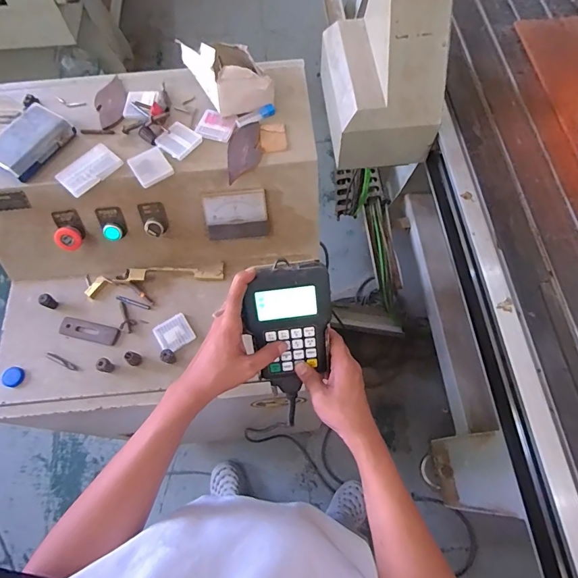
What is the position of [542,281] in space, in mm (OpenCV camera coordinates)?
(559, -17, 871)

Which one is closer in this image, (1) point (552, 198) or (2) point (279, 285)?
(2) point (279, 285)

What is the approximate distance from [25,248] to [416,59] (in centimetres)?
94.8

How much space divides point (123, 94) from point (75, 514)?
24.54 inches

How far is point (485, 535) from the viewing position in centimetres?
130.2

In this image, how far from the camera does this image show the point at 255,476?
1.420m

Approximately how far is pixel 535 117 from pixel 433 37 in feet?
1.250

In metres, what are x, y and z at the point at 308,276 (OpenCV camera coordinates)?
(0.023, -0.015, 0.467)

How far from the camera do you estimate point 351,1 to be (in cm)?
212.8

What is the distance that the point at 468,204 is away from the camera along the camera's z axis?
3.201 ft

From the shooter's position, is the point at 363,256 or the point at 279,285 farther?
the point at 363,256

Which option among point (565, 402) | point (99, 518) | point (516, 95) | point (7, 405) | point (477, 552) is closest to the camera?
point (99, 518)

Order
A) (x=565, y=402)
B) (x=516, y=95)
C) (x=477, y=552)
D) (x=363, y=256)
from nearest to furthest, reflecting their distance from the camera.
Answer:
1. (x=565, y=402)
2. (x=516, y=95)
3. (x=477, y=552)
4. (x=363, y=256)

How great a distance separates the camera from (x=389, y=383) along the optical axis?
61.45 inches

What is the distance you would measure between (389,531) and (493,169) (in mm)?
914

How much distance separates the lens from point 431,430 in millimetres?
1432

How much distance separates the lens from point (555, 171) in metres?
1.009

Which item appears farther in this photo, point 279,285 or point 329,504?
point 329,504

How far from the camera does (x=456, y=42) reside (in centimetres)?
117.5

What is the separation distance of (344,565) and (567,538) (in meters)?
0.529

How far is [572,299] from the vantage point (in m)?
0.859

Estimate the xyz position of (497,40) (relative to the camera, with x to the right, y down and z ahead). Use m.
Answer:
(0.636, -0.757, 1.201)

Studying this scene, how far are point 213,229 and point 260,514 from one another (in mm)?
420
